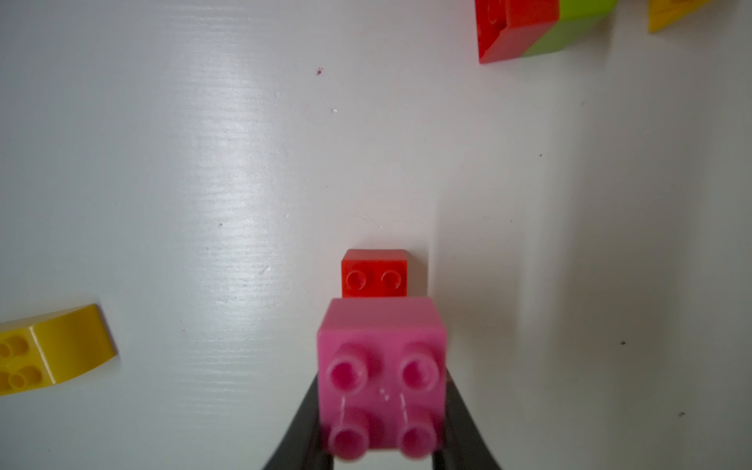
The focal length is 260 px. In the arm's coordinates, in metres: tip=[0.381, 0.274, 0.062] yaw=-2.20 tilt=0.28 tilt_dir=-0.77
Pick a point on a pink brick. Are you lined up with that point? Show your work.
Pink brick: pixel (382, 346)
Where the gripper would land: (380, 382)
Gap right in the picture ≈ 0.000 m
Gap up in the picture ≈ 0.029 m
Picture right, in the arm's axes = (cos(yaw), sin(yaw)) = (cos(-2.20), sin(-2.20)) = (-0.589, -0.808)
Picture up, in the arm's axes = (-sin(yaw), cos(yaw)) = (0.808, -0.589)
Move = gap right · picture right + gap up · picture up = 0.000 · (-0.589, -0.808) + 0.029 · (0.808, -0.589) = (0.023, -0.017) m
Goal = tip + move = (0.381, 0.274) + (0.023, -0.017) = (0.404, 0.257) m
Distance to move = √(0.023² + (-0.017)²) = 0.029 m
Lined up (within 0.02 m)? 0.029 ≥ 0.02, so no
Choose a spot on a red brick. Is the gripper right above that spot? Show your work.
Red brick: pixel (375, 273)
Where the gripper would land: (380, 382)
Gap right in the picture ≈ -0.002 m
Gap up in the picture ≈ 0.028 m
Picture right, in the arm's axes = (cos(yaw), sin(yaw)) = (cos(-2.20), sin(-2.20)) = (-0.589, -0.808)
Picture up, in the arm's axes = (-sin(yaw), cos(yaw)) = (0.808, -0.589)
Move = gap right · picture right + gap up · picture up = -0.002 · (-0.589, -0.808) + 0.028 · (0.808, -0.589) = (0.024, -0.015) m
Goal = tip + move = (0.381, 0.274) + (0.024, -0.015) = (0.405, 0.259) m
Distance to move = √(0.024² + (-0.015)²) = 0.028 m
Lined up (within 0.02 m)? 0.028 ≥ 0.02, so no
